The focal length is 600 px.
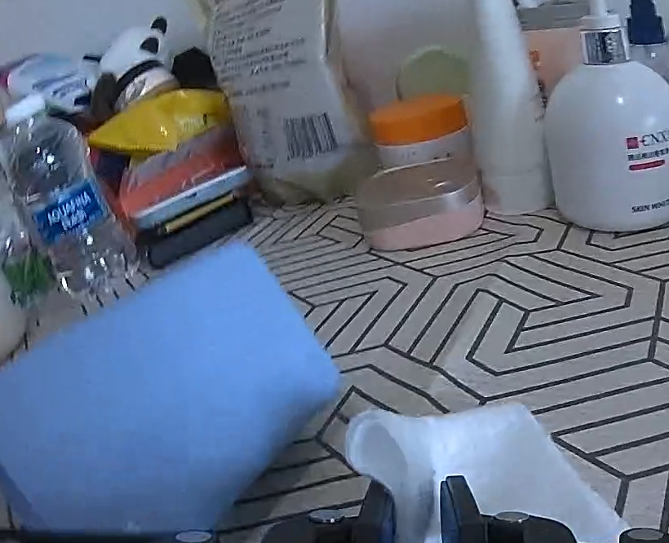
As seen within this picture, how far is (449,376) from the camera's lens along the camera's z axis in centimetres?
22.4

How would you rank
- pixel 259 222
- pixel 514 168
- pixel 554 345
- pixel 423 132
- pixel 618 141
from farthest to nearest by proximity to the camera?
pixel 259 222, pixel 423 132, pixel 514 168, pixel 618 141, pixel 554 345

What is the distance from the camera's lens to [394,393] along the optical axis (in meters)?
0.226

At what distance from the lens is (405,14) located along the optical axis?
0.481 meters

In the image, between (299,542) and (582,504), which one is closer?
(299,542)

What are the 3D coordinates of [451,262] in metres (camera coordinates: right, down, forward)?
(0.060, -0.005, 0.309)

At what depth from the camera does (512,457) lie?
0.145 metres

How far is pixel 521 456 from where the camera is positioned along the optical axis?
0.478 ft

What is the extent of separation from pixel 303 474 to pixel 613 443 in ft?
0.339

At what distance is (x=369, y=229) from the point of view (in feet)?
1.128

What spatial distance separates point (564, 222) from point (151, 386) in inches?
9.47

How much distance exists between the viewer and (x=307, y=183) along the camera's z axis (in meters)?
0.442

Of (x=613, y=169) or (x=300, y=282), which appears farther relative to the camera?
(x=300, y=282)

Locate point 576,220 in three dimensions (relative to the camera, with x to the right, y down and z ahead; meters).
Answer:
(0.124, -0.029, 0.300)

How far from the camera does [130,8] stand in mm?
639

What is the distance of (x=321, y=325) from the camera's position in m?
0.292

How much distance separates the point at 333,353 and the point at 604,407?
121 mm

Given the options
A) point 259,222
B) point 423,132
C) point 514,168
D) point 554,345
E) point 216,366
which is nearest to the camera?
point 216,366

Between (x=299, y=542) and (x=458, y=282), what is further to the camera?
(x=458, y=282)

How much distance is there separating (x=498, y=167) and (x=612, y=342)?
147mm

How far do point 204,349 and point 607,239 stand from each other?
0.210m

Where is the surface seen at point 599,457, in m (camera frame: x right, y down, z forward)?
(0.079, 0.055, 0.165)

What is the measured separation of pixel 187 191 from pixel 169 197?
1.5cm
